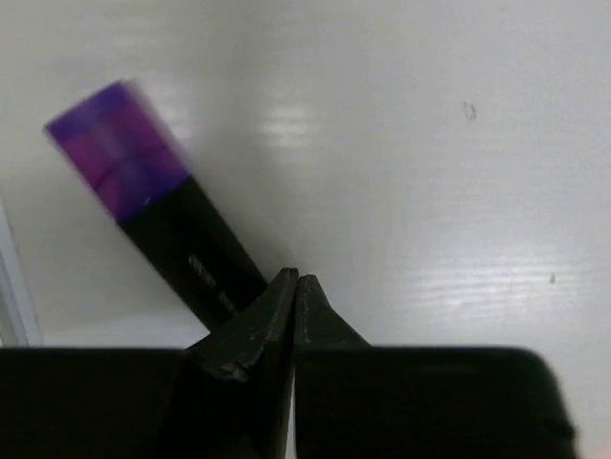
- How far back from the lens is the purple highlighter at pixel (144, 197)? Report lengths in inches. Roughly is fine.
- That's 5 inches.
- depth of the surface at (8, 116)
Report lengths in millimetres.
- Depth: 127 millimetres.
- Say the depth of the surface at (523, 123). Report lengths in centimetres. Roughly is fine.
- The camera is 16 centimetres from the surface at (523, 123).
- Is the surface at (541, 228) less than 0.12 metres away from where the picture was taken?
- No
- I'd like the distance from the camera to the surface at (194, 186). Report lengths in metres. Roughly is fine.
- 0.14 metres from the camera.
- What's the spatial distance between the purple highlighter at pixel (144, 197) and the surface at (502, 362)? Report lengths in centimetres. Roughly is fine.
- I get 11 centimetres.
